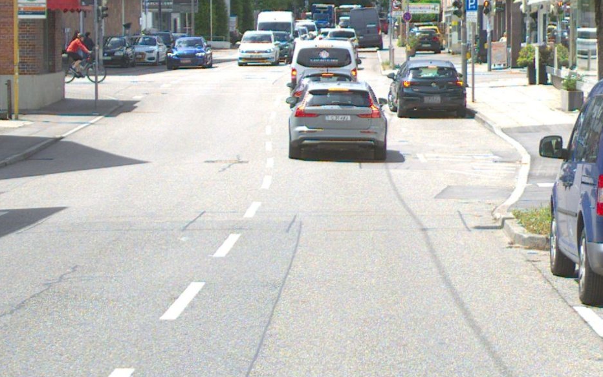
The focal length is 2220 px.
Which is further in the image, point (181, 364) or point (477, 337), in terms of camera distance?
point (477, 337)

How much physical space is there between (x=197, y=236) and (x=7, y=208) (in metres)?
6.00

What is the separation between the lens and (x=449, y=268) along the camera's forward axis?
2044 centimetres

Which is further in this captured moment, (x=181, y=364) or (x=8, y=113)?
(x=8, y=113)

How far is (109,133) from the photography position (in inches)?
1994

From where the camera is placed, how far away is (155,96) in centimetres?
6771

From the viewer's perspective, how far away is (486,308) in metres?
16.8

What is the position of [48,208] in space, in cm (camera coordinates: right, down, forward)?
(-335, 27, 2959)

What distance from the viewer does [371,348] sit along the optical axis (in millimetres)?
14345

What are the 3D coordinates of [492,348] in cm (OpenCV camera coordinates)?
(124, 103, 1434)

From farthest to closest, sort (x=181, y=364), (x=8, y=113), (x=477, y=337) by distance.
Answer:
1. (x=8, y=113)
2. (x=477, y=337)
3. (x=181, y=364)

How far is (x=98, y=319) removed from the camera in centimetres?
1577

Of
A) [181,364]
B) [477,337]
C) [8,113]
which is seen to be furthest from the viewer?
[8,113]

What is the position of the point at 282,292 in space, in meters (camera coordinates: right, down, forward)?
(-0.16, 0.85, 18.24)

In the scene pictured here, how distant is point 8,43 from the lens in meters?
60.3

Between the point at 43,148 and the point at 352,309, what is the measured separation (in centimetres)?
2909

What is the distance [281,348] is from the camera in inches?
564

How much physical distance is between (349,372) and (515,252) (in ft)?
30.6

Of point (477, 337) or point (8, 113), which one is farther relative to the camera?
point (8, 113)

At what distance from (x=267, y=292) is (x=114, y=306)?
5.78ft

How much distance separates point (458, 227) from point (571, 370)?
12334 mm

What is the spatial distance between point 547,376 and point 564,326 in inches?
103

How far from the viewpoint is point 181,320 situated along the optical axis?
15968 millimetres
